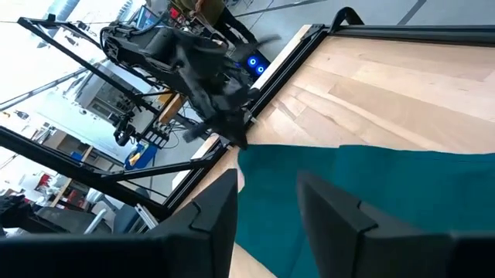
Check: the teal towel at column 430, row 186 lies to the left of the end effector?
no
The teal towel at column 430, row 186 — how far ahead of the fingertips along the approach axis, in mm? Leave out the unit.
159
